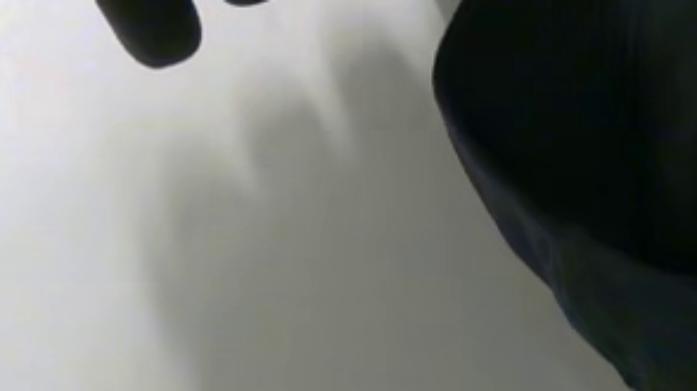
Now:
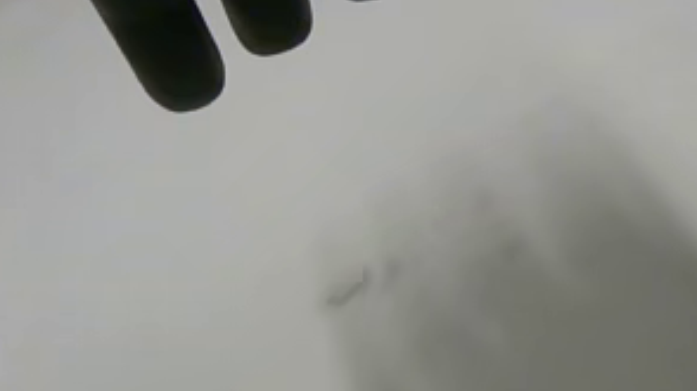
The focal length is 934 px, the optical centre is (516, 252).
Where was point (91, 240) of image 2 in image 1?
out of view
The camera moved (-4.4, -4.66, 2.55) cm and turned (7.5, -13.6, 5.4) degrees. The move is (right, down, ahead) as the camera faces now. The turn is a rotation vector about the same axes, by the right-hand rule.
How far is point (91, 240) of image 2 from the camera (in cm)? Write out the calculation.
In image 1: out of view, so can't triangulate
Estimated depth ≈ 36.5 cm
